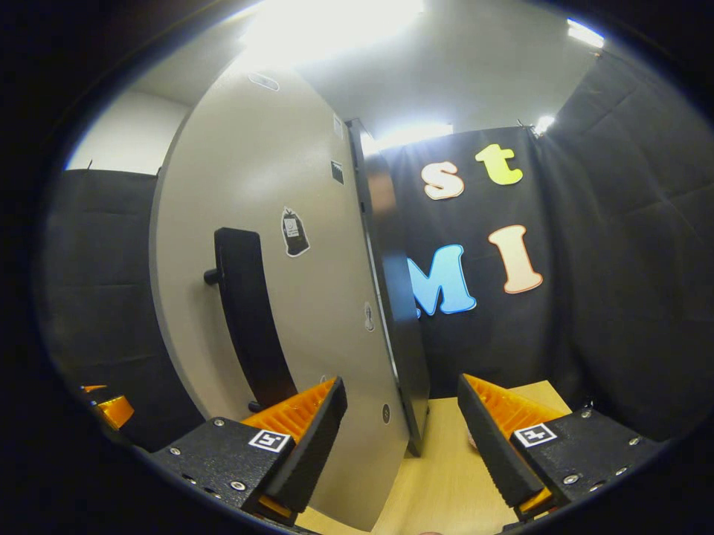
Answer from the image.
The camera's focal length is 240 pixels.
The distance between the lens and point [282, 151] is 22.7 cm.
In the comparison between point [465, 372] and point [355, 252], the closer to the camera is point [355, 252].
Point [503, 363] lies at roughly 69.5 cm from the camera.
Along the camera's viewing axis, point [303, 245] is 24.4 cm out.
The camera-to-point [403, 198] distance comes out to 104.8 cm.
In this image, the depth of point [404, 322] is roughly 47.7 cm.
